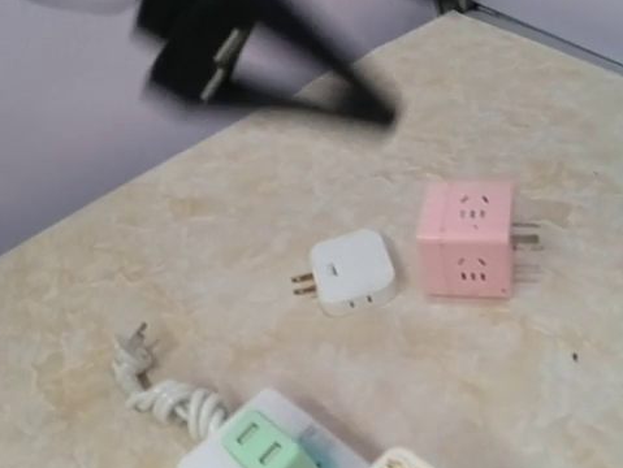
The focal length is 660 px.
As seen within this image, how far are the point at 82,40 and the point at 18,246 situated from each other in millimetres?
211

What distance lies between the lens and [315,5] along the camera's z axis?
72.9cm

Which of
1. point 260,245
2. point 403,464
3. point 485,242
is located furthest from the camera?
point 260,245

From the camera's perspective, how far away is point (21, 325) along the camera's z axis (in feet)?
1.77

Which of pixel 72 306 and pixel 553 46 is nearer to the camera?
pixel 72 306

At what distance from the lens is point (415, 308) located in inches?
17.76

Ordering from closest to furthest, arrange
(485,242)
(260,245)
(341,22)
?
(485,242) < (260,245) < (341,22)

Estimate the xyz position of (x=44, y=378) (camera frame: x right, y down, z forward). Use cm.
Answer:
(-20.5, 11.2, 48.6)

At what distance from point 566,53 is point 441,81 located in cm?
13.5

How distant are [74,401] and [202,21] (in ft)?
1.15

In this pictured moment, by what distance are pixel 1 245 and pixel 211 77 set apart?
53.4 centimetres

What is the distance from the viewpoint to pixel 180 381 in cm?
45.4

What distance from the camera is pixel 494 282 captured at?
42.5cm

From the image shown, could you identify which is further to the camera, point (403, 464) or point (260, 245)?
point (260, 245)

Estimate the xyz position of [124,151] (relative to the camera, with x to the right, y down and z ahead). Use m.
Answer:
(-0.200, -0.088, 0.691)

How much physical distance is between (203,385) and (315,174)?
0.23 metres

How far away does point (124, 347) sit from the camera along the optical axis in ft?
1.49

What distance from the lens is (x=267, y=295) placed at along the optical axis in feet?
1.62

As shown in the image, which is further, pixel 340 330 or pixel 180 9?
pixel 340 330

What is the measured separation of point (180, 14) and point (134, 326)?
12.85 inches

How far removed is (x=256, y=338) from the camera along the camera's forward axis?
466mm

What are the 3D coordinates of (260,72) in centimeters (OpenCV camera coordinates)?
(-5.7, -18.1, 72.9)

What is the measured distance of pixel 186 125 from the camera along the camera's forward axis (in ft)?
2.35
